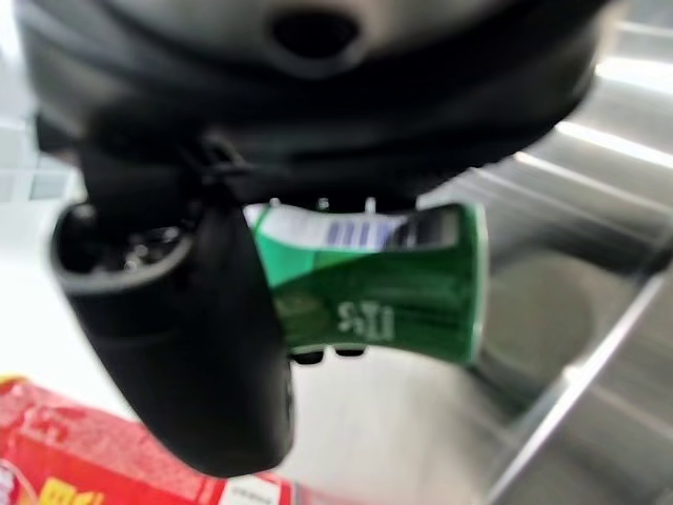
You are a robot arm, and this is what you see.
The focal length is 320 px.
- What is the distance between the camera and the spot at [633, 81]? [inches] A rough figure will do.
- 8 in
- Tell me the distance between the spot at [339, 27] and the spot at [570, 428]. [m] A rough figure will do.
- 0.17 m
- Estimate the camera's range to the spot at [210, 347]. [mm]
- 57 mm
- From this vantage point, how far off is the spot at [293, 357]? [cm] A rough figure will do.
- 9 cm
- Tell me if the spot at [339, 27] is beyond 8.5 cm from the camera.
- No
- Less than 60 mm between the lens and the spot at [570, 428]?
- No
